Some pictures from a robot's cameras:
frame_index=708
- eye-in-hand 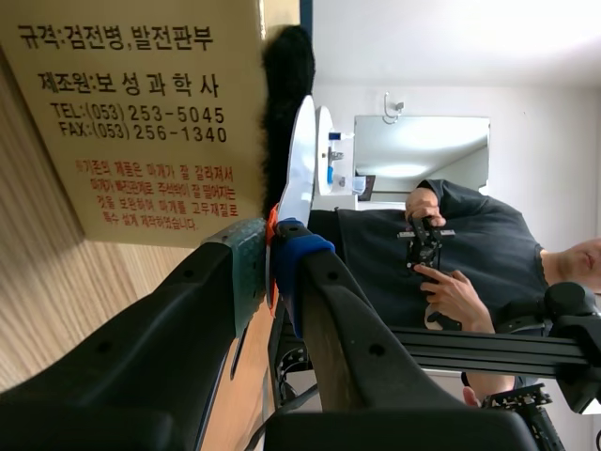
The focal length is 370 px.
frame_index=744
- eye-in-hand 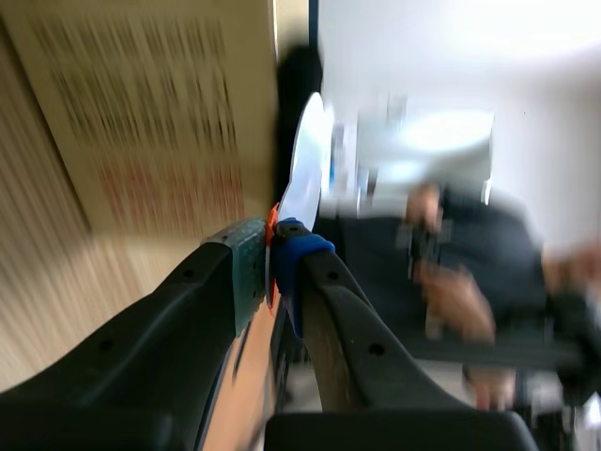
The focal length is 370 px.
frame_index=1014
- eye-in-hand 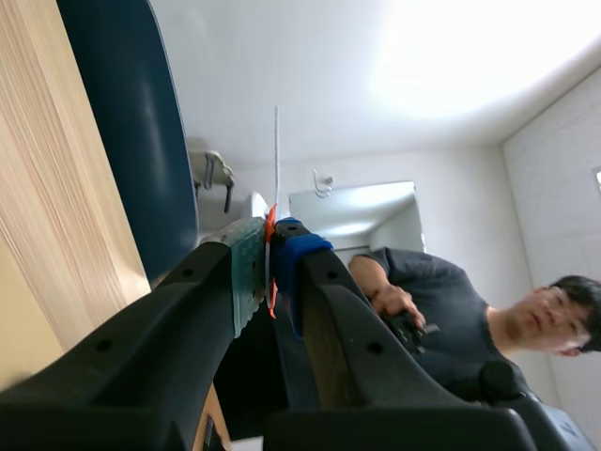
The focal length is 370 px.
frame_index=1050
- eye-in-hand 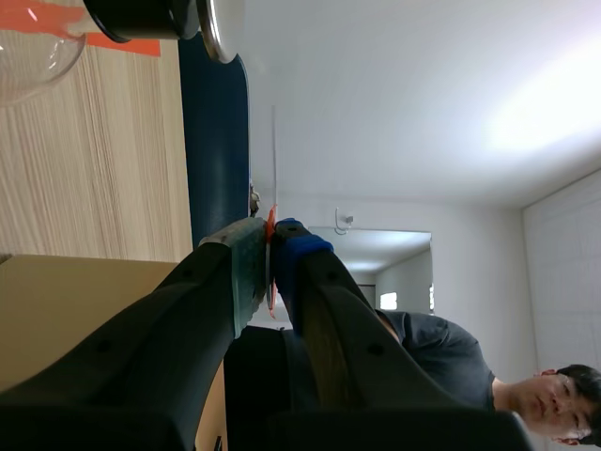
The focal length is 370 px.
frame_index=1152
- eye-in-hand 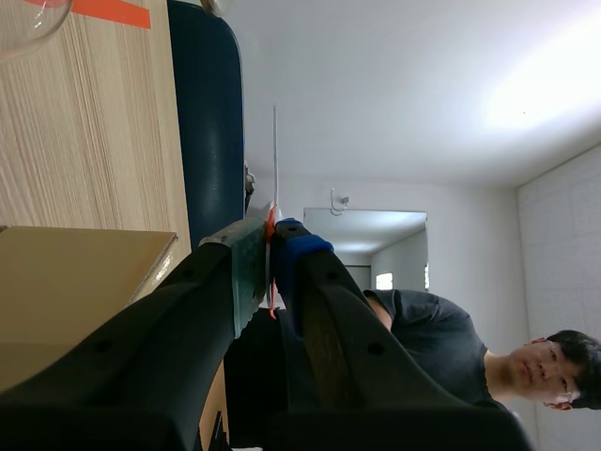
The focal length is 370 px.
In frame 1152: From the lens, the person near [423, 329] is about 36.9 in away.
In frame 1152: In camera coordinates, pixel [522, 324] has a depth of 99.7 in.
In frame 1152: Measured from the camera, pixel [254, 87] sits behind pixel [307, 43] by 11.6 in.
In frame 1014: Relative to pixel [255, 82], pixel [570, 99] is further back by 14.9 in.
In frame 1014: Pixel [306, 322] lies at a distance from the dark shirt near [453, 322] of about 39.5 in.
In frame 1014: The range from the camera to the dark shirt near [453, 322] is 38.8 in.
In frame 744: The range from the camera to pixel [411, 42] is 79.2 in.
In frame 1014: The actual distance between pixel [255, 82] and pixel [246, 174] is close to 39.8 in.
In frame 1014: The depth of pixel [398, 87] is 72.1 in.
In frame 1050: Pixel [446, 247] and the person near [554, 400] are 74.0 in apart.
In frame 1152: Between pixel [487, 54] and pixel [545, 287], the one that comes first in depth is pixel [487, 54].
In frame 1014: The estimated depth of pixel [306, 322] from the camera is 3.7 in.
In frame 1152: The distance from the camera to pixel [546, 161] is 89.8 in.
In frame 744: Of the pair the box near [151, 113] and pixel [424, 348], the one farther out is pixel [424, 348].
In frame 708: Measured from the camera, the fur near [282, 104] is 5.5 in away.
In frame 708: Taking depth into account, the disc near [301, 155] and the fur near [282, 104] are 0.8 in apart.
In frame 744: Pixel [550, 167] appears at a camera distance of 93.9 in.
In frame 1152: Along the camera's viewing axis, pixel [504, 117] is 71.3 in out.
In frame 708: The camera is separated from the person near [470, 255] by 36.9 in.
